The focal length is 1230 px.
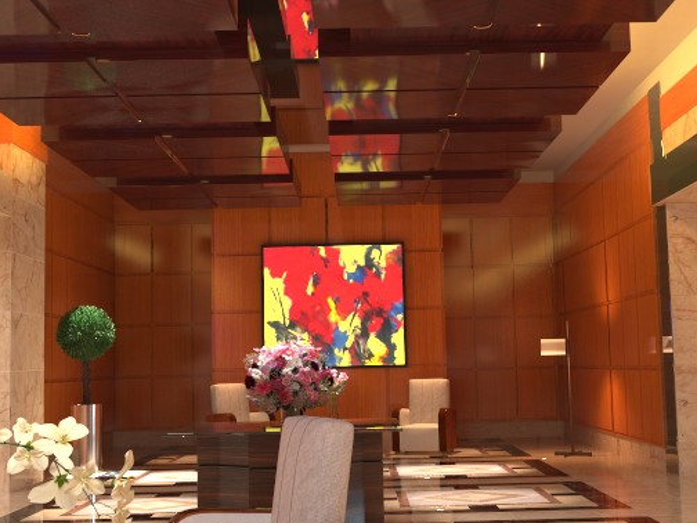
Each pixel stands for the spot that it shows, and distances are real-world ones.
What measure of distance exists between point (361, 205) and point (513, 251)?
3917 mm

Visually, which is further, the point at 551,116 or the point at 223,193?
the point at 223,193

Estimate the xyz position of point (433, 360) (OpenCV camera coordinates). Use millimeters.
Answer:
(1180, 1365, 16982)

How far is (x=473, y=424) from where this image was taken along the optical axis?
62.7ft

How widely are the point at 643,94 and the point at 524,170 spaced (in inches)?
243

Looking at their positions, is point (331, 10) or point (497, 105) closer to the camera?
point (331, 10)

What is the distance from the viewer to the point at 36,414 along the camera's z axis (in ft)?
43.6

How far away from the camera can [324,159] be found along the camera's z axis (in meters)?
17.2

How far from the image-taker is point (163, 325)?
1926 cm

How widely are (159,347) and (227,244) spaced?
2.90 meters

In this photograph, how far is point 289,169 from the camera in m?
14.2

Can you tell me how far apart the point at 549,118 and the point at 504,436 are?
8806 millimetres

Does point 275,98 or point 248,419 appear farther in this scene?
point 248,419

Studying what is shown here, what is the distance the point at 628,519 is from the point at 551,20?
375 cm

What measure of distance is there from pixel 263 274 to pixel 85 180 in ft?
9.49

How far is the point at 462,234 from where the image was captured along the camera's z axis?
1932cm

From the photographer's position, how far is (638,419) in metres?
13.7

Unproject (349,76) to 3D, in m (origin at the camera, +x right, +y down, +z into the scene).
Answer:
(0.01, -1.36, 9.00)

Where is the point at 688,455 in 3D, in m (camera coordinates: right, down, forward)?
(3.38, 1.93, 12.18)

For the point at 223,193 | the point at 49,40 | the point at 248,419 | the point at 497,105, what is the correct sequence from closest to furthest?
1. the point at 49,40
2. the point at 497,105
3. the point at 223,193
4. the point at 248,419

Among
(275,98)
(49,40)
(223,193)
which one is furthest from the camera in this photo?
(223,193)

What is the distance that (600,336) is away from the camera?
15.7 metres

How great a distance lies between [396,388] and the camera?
55.6 ft
